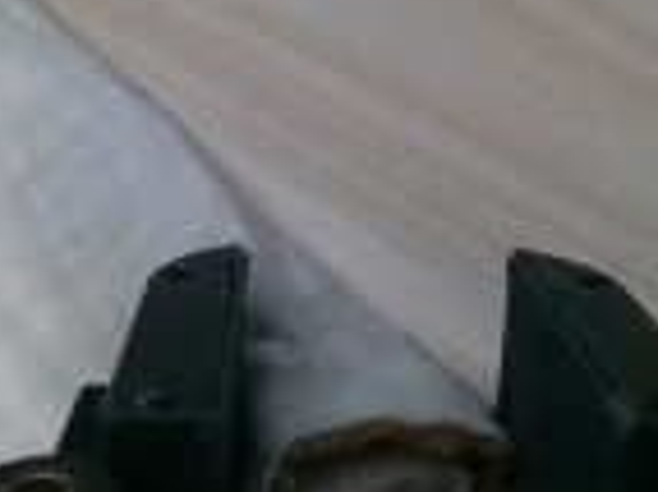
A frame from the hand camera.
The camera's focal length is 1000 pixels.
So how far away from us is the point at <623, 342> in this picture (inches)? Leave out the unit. 3.0
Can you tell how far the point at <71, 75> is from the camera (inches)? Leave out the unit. 4.8
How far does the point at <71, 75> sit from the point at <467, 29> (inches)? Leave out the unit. 2.2
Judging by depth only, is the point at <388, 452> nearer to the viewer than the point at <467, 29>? Yes.
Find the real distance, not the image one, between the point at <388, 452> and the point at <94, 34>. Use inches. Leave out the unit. 3.5
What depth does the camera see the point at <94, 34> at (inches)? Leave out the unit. 5.7
